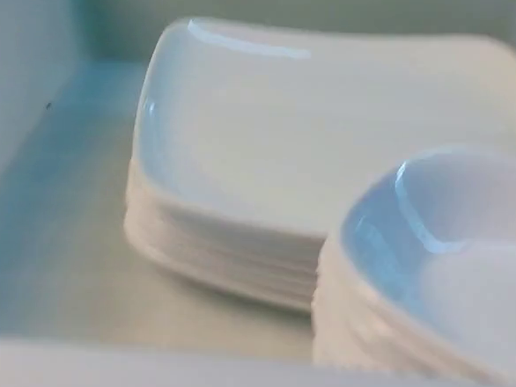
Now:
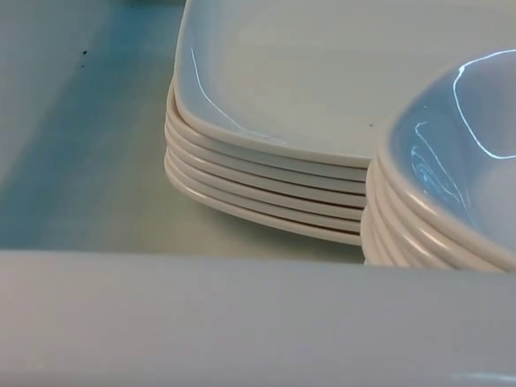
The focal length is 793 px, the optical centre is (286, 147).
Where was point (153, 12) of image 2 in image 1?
[119, 68]
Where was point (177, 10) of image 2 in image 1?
[141, 71]
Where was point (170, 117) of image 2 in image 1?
[132, 178]
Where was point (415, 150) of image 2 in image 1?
[365, 239]
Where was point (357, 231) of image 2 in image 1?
[308, 302]
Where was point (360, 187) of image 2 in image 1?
[314, 263]
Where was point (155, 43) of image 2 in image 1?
[118, 99]
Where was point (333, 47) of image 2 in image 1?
[292, 121]
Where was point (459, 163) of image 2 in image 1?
[406, 250]
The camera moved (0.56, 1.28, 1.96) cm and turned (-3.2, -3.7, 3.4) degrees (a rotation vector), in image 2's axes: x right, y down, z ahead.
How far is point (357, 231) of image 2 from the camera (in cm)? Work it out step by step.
In image 1: (308, 302)
Lens distortion: small
Corrected for the turn = (308, 302) rotated by (3.2, 3.7, -3.4) degrees = (367, 254)
Disparity in y = 254 − 231 = 23 px
Pixels from centre = 254 − 147 = 107 px
Depth = (focal length × move down − pixels from centre × move ahead) / disparity = (793 × 1.28 − 107 × 1.96) / 23 = (1015.04 − 209.72) / 23 = 805.32 / 23 = 35.0 cm
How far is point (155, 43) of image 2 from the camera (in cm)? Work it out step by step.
In image 1: (118, 99)
Lens distortion: small
Corrected for the turn = (118, 99) rotated by (3.2, 3.7, -3.4) degrees = (166, 64)
Disparity in y = 64 − 43 = 21 px
Pixels from centre = 64 − 147 = -83 px
Depth = (focal length × move down − pixels from centre × move ahead) / disparity = (793 × 1.28 − (-83) × 1.96) / 21 = (1015.04 − (-162.68)) / 21 = 1177.72 / 21 = 56.1 cm
